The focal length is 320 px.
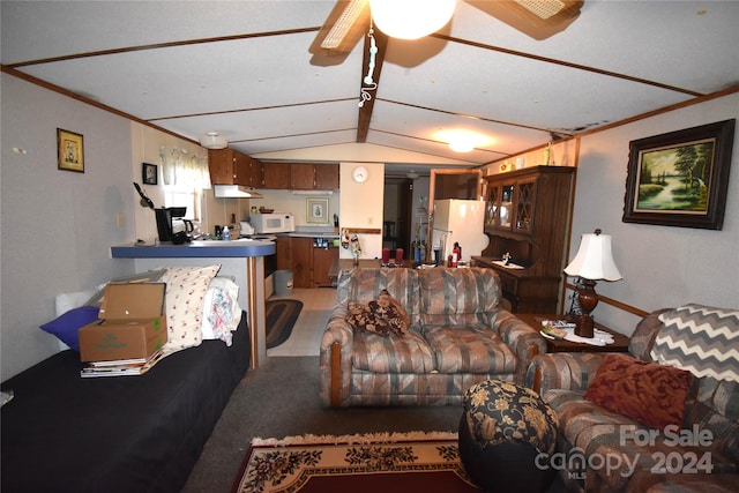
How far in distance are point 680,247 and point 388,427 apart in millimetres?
2214

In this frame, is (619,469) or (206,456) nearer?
(619,469)

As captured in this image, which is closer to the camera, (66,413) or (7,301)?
(66,413)

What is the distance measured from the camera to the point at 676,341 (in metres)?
1.76

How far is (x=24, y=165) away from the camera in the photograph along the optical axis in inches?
71.5

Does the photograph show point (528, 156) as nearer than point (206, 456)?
No

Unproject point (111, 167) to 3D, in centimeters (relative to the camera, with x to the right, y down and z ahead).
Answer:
(-202, -62, 250)

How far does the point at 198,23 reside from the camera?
1456mm

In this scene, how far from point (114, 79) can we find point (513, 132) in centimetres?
328

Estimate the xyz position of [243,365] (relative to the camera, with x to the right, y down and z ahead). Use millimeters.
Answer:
(-1042, 980, 2625)

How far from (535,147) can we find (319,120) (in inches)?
97.7

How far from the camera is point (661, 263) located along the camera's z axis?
2158 millimetres

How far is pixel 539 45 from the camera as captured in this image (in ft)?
5.30

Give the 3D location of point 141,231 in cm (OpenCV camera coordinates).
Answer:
(-206, -14, 287)

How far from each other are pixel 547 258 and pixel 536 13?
2484 millimetres

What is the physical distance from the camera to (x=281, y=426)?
83.3 inches

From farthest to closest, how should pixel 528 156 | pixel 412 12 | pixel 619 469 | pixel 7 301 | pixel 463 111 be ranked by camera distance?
1. pixel 528 156
2. pixel 463 111
3. pixel 7 301
4. pixel 619 469
5. pixel 412 12

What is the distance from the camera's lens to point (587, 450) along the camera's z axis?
149cm

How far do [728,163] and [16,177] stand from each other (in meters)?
3.94

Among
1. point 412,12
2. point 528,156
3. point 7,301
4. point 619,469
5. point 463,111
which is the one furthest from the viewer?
point 528,156

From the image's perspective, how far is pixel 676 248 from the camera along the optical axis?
6.77 feet

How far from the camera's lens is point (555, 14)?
1079 mm

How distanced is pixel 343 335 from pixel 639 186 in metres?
2.39
